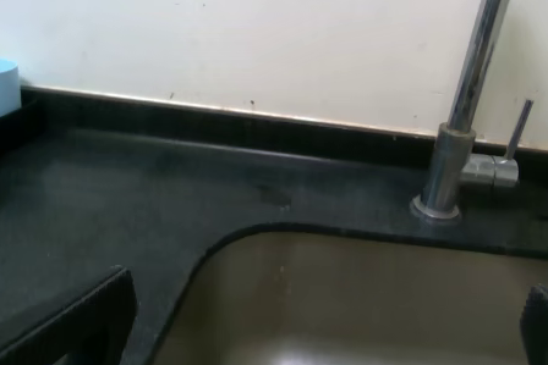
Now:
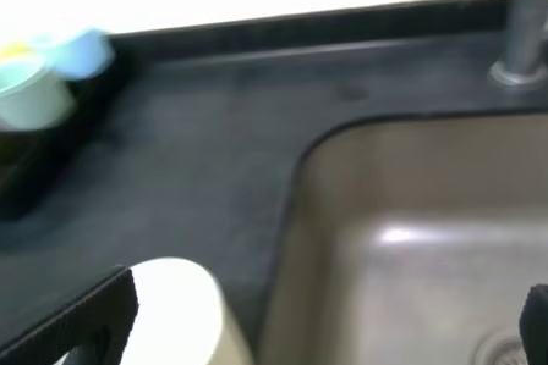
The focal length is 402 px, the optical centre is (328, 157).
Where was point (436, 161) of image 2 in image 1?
[348, 284]
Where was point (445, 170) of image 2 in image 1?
[356, 295]
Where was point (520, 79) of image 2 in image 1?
[436, 215]
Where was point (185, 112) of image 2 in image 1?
[87, 182]
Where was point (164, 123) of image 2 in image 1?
[58, 189]
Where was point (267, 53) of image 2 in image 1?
[197, 143]
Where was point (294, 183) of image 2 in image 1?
[192, 279]
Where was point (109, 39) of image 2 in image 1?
[22, 89]
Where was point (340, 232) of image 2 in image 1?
[230, 352]
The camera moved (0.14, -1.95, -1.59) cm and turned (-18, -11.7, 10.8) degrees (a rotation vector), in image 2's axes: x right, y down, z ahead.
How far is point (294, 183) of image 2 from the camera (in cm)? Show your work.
Same point in image 1: (192, 279)
Lens distortion: small
Without the rotation = (192, 279) rotated by (18, 11.7, -10.8) degrees = (295, 161)
Parallax in y = 161 − 183 = -22 px
Pixels from centre = 161 − 157 = 4 px
Depth = (focal length × move down − pixels from centre × move ahead) ÷ parallax = (402 × (-1.95) − 4 × (-1.59)) ÷ (-22) = (-783.9 − (-6.36)) ÷ (-22) = -777.54 ÷ (-22) = 35.3 cm
